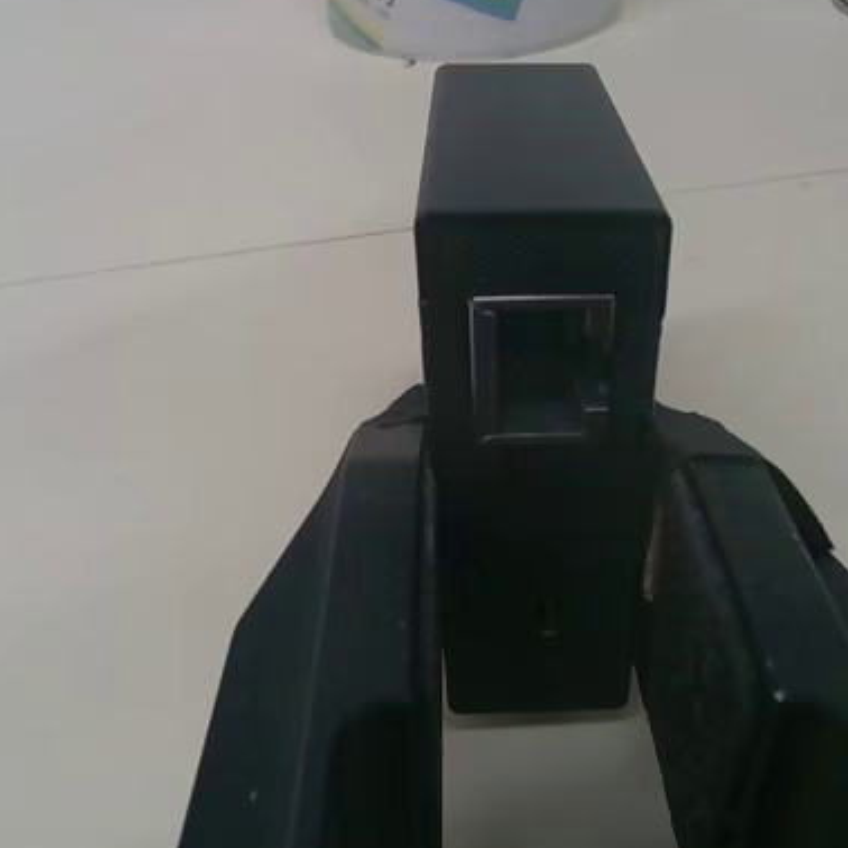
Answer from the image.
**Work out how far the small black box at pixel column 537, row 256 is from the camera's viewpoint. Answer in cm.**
Its depth is about 7.2 cm.

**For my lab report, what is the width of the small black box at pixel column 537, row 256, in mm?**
Something like 20 mm.

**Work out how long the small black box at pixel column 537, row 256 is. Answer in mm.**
My estimate is 73 mm.

